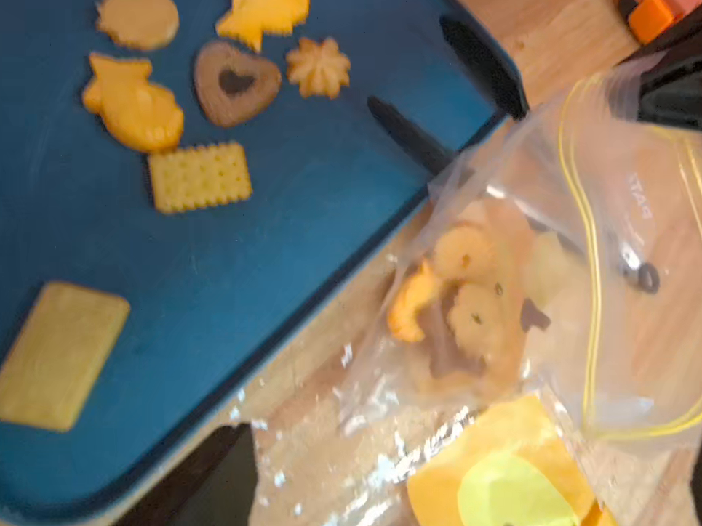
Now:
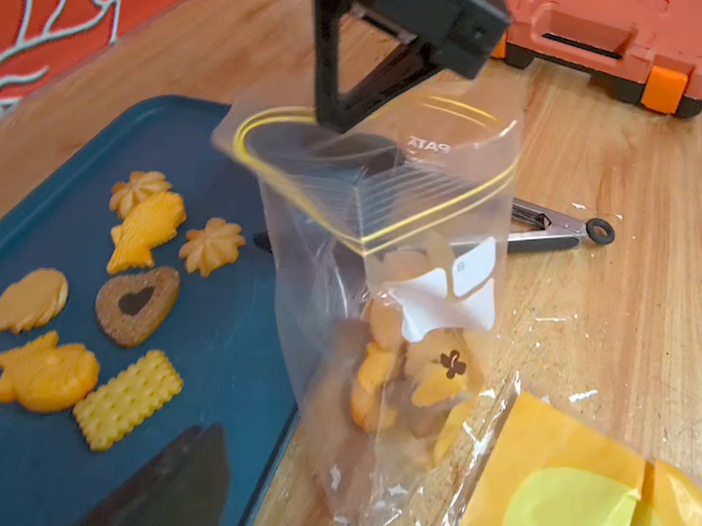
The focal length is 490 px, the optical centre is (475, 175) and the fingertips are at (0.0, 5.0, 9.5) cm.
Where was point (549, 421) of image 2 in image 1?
[534, 418]
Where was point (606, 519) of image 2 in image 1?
[544, 524]
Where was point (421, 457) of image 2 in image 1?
[423, 382]
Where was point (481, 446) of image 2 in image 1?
[471, 406]
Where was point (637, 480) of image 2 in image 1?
[582, 511]
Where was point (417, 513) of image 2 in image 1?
[399, 425]
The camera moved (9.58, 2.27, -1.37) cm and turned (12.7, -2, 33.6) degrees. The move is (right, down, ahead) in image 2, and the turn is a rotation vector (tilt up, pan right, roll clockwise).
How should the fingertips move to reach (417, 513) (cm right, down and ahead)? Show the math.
In image 1: (399, 425)
Lens distortion: small
Corrected for the turn = (399, 425) rotated by (-12.7, 2, -33.6) degrees = (614, 572)
Disparity in x = 614 - 417 = 197 px
Pixels from centre = 614 - 475 = 139 px
Depth = (focal length * move right - pixels from centre * move ahead) / disparity = (490 * 9.58 - 139 * (-1.37)) / 197 = (4694.2 - (-190.43)) / 197 = 4884.63 / 197 = 24.8 cm
Right of the camera ~ -3.0 cm
Down from the camera ~ 16.1 cm
Offset = (right, down, depth) - fingertips = (-3.0, 16.1, 24.8) - (0.0, 5.0, 9.5) = (-3.0, 11.1, 15.3) cm
Is that point where the fingertips would close? no
